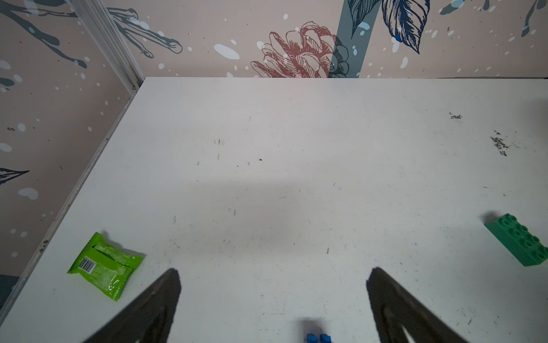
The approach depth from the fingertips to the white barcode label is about 12.0 cm.
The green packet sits 29.7 cm from the gripper's fingertips.
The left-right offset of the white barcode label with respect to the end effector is 25.6 cm to the left.
